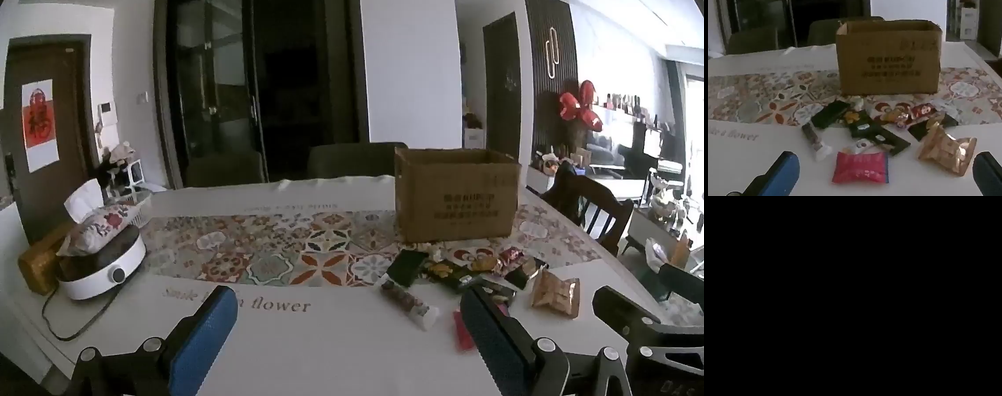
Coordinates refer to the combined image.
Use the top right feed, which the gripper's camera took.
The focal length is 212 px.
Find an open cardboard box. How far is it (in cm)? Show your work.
Pixel: (888, 59)
Endpoints: (837, 57), (940, 54)
Apparent span = √((940 - 837)² + (57 - 54)²) = 103 px
Real span ≈ 22.7 cm
Depth = focal length × real span / apparent span = 212 × 22.7 / 103 = 46.7 cm
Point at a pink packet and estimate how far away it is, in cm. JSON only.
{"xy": [861, 167], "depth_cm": 28.3}
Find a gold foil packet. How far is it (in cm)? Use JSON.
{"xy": [948, 150], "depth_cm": 29.3}
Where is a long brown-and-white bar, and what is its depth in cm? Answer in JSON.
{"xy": [815, 140], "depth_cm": 34.1}
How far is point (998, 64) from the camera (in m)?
0.769
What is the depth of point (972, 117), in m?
0.407
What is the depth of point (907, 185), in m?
0.274
